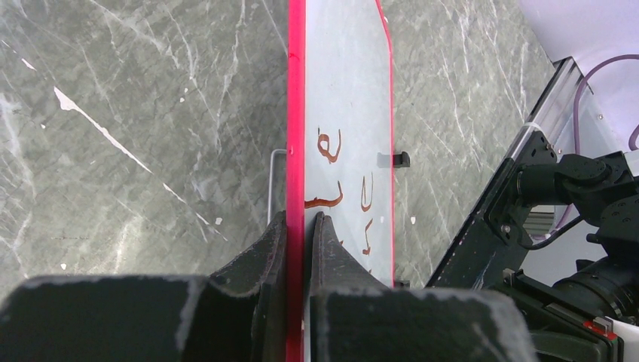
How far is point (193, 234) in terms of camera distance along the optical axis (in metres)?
0.309

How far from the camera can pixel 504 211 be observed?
0.485m

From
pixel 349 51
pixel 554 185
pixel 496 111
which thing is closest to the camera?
pixel 349 51

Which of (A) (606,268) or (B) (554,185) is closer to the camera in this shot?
(A) (606,268)

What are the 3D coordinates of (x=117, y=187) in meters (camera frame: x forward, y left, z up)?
(0.284, 0.177, -0.004)

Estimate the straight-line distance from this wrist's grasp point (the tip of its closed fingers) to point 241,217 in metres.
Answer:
0.194

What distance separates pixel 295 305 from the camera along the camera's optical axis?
11.2 centimetres

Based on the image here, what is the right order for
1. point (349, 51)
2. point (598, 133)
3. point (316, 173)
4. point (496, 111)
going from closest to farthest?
point (316, 173), point (349, 51), point (496, 111), point (598, 133)

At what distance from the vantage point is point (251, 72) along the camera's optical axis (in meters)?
0.341

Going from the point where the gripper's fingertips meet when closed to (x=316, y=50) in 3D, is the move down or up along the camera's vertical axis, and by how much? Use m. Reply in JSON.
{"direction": "up", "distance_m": 0.077}

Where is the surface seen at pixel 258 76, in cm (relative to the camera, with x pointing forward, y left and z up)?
(34.5, 6.3, 11.3)

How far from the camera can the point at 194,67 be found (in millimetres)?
317

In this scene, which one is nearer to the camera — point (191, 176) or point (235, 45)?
point (191, 176)

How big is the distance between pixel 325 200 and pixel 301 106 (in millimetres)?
47

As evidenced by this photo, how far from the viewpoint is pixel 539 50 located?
0.569 metres

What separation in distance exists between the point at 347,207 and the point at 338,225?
0.021 meters

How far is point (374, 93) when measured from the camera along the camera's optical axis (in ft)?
0.925

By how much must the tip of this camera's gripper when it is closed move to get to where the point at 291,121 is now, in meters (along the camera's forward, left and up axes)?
(-0.023, 0.005, 0.041)

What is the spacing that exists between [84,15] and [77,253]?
0.205 meters

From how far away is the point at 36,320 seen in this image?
32 millimetres

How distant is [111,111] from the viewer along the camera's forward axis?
11.23 inches

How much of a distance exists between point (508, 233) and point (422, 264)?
16.3 cm

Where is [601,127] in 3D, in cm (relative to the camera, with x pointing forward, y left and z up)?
(63.3, -55.8, 10.9)

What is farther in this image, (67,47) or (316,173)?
(67,47)

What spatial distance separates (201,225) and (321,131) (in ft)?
0.682

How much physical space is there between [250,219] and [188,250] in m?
0.065

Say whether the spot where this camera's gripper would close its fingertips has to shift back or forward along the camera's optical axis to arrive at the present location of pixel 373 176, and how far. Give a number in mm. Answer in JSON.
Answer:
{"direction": "forward", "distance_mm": 119}
